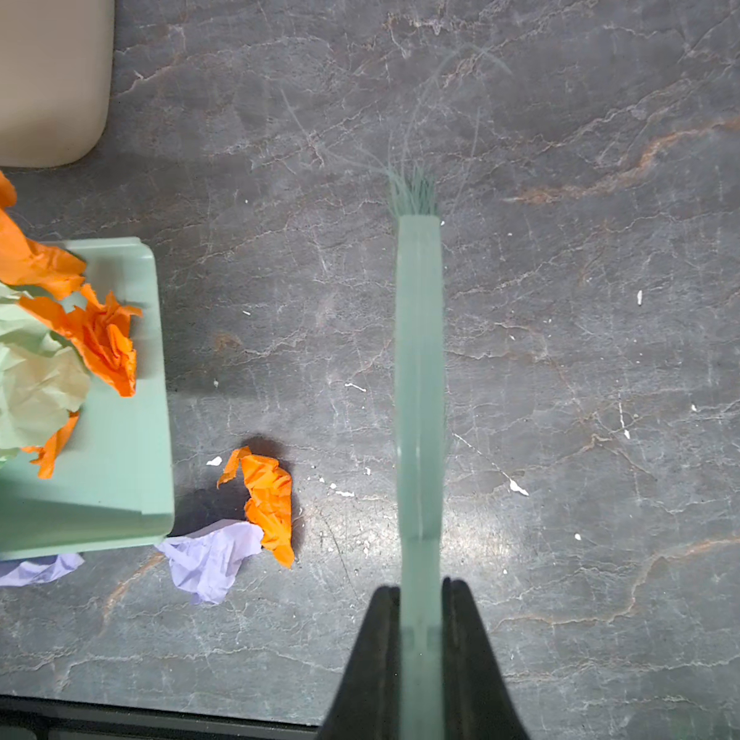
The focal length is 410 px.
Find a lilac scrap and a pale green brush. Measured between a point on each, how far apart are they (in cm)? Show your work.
Lilac scrap: at (207, 553), depth ≈ 28.7 cm
Pale green brush: at (413, 193), depth ≈ 28.3 cm
Gap in the image plane ≈ 27.2 cm
Depth gap = 28.7 - 28.3 = 0.4 cm
Distance = sqrt(gap in the image plane^2 + depth gap^2) = sqrt(27.2^2 + 0.4^2) = 27.2 cm
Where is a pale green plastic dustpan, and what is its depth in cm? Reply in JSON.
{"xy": [105, 502], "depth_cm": 22.3}
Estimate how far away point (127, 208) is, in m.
0.291
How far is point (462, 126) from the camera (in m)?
0.280
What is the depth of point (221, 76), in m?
0.282
